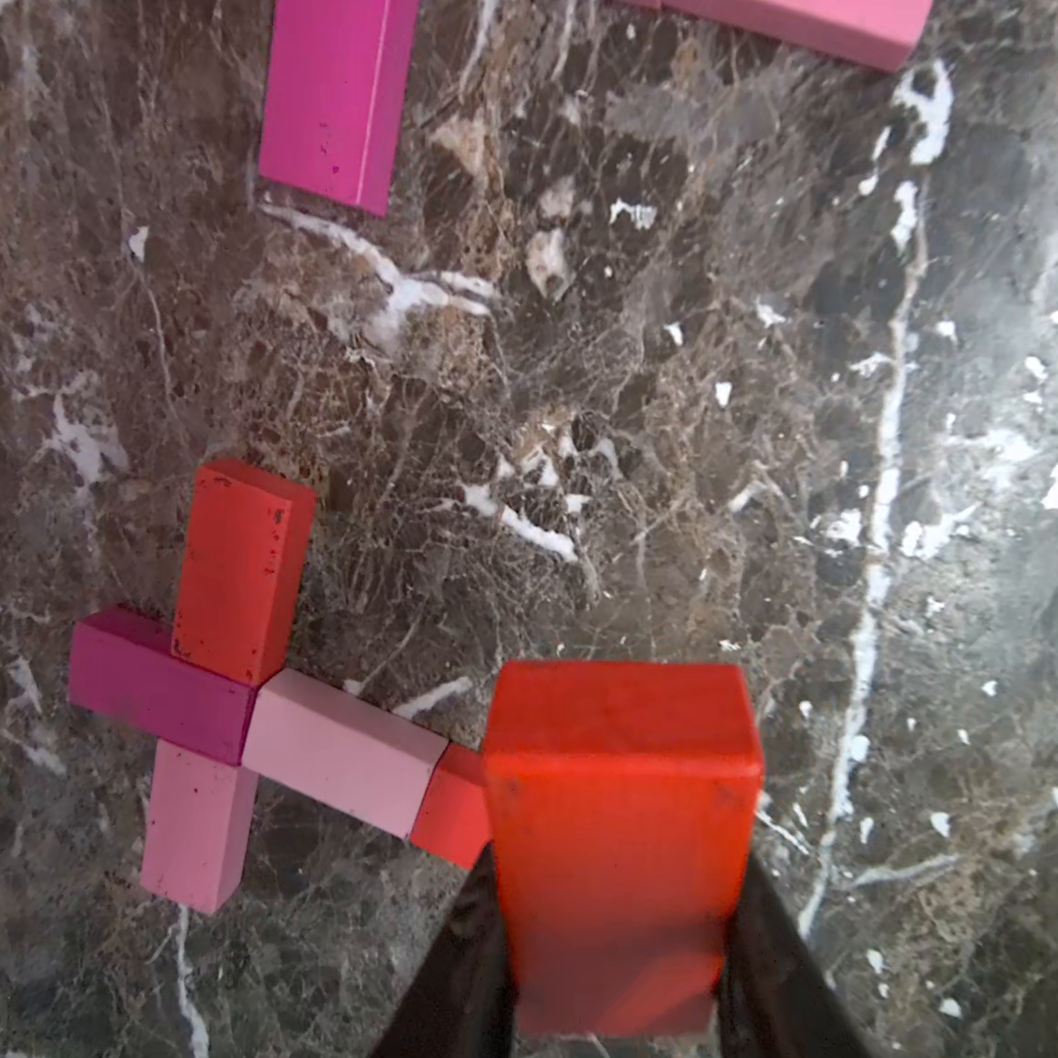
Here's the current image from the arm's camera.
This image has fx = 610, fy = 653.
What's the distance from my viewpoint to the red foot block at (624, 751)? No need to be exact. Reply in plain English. From the viewpoint of this photo, the red foot block at (624, 751) is 6 cm away.
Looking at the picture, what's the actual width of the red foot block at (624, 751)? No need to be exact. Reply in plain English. From the image, the width of the red foot block at (624, 751) is estimated at 3 cm.
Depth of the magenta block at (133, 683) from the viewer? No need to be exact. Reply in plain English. The camera's distance to the magenta block at (133, 683) comes out to 20 cm.
